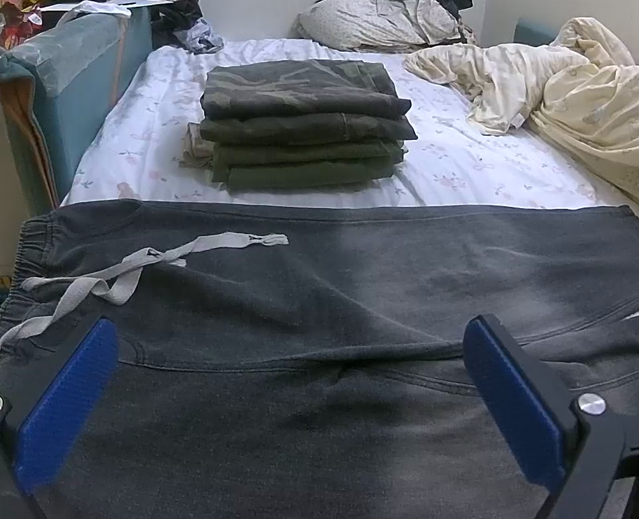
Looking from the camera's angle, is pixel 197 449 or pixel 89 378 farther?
pixel 197 449

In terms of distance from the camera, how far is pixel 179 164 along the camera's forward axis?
57.0 centimetres

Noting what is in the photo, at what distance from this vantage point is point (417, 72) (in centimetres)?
121.2

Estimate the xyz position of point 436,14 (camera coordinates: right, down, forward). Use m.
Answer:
(0.489, -0.954, 1.371)

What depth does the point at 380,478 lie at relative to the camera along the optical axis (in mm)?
272

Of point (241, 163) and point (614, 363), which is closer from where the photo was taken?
point (614, 363)

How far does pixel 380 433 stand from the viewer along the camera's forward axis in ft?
0.985

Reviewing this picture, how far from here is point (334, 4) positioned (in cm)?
134.9

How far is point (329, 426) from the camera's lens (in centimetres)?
29.7

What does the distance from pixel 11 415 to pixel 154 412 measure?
0.240 metres

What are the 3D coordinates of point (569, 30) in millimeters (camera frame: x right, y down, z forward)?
(782, -651, 928)

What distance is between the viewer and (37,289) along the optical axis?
0.334m

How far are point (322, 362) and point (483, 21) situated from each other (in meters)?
1.927

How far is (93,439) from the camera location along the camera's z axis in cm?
25.6

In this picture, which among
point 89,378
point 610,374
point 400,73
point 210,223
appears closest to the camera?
point 89,378

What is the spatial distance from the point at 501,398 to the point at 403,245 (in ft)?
1.389

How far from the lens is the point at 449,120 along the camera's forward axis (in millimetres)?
880

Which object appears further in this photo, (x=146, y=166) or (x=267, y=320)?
(x=146, y=166)

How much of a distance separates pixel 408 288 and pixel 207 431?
27.0cm

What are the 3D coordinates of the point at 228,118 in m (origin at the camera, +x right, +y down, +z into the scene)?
(-0.120, -0.185, 0.507)

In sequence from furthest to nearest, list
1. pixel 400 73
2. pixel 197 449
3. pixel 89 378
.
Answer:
pixel 400 73
pixel 197 449
pixel 89 378

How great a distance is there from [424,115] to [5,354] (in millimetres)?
918

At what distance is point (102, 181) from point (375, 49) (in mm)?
1211
